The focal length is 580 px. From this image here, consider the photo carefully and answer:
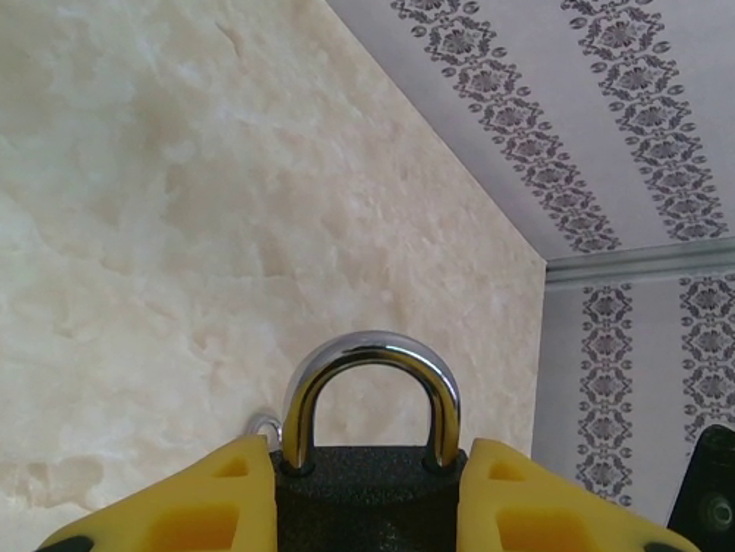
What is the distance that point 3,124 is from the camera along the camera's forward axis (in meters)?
0.289

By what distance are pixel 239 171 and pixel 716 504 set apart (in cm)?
35.0

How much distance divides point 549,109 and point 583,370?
0.399 meters

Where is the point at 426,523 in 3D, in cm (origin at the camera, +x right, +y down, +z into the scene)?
(0.9, 3.7, 8.6)

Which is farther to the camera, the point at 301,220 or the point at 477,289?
the point at 477,289

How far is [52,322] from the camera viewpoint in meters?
0.299

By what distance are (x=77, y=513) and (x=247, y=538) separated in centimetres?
28.8

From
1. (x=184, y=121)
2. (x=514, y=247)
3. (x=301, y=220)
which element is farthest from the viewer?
(x=514, y=247)

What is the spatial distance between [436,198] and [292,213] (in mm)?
227

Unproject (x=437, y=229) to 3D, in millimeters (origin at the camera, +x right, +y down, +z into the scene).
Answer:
(76, -50, 627)

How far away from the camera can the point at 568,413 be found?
2.677 feet

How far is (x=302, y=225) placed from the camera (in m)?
0.459

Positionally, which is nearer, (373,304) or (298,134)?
(298,134)

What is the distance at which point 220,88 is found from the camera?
40.6cm

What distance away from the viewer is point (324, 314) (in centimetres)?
46.7

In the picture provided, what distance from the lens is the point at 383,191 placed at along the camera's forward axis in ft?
1.808

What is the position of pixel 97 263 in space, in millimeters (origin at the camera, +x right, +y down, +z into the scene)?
(-152, -7, 322)

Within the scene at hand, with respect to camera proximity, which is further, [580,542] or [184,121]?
[184,121]

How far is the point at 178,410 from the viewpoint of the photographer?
1.158 ft

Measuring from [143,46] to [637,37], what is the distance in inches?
16.69

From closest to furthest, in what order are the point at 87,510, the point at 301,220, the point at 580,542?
the point at 580,542, the point at 87,510, the point at 301,220

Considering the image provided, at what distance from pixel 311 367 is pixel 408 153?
535mm

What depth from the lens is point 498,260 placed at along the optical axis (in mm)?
736
